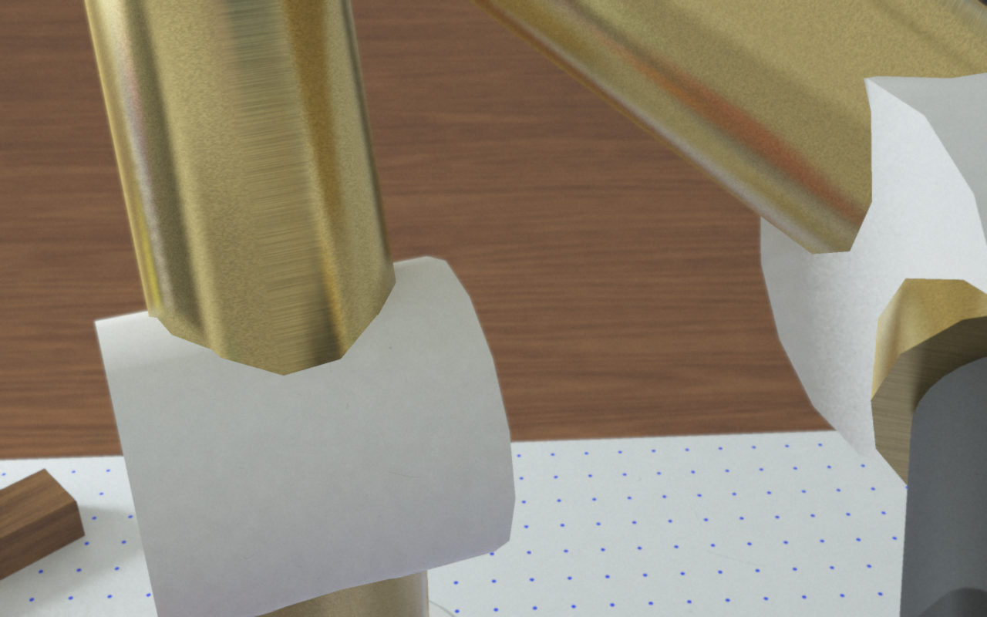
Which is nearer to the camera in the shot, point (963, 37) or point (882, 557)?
point (963, 37)

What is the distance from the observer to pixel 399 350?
39.7 cm

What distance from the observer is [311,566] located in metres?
0.39

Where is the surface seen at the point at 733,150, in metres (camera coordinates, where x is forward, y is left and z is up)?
(0.341, -0.063, 0.042)

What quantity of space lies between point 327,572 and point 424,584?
2.92 inches

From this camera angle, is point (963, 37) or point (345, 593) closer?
point (963, 37)

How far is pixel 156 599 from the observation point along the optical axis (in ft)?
1.24

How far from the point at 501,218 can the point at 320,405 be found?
6.515 feet

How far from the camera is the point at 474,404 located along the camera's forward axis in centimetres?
39.7

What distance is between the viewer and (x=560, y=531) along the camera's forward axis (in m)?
0.64

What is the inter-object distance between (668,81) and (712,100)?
0.042 feet

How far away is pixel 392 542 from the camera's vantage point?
0.40m

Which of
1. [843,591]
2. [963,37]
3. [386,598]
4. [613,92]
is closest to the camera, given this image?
[963,37]

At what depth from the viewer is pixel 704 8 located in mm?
326

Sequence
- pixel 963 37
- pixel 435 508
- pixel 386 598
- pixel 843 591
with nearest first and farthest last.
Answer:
pixel 963 37, pixel 435 508, pixel 386 598, pixel 843 591

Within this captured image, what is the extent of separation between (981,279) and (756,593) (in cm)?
33.7

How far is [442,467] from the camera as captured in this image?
39.5cm

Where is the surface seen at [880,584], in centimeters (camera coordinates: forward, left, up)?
(60.5, -18.1, -12.9)

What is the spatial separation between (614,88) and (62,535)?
398 mm

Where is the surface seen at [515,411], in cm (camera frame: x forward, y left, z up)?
(189.4, -3.2, -15.0)

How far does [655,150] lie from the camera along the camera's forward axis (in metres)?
2.58

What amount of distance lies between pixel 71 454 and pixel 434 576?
1.33 meters

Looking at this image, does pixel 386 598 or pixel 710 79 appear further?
pixel 386 598
